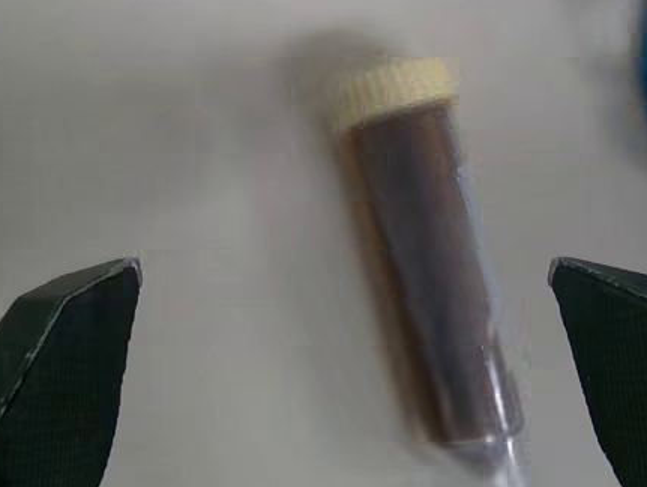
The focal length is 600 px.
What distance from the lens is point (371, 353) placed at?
0.587ft

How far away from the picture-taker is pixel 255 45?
0.175 metres

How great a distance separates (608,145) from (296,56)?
4.12 inches

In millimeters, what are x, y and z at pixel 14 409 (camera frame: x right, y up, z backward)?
(-32, -17, -59)

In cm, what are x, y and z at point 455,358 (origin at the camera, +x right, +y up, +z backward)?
(3.7, -3.2, -16.9)

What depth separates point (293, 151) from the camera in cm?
17.6

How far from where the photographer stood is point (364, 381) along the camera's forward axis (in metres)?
0.178

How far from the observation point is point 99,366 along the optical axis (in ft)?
0.267

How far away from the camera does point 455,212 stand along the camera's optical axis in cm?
17.0

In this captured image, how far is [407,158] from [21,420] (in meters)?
0.123

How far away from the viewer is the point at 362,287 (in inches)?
7.05

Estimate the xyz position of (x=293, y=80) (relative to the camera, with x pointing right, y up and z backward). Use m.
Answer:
(-0.009, 0.049, -0.177)

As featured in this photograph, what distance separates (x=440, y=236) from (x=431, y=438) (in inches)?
2.36

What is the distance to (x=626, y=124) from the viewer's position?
196 mm

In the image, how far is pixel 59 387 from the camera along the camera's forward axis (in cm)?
6.9

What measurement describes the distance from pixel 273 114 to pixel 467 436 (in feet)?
0.354
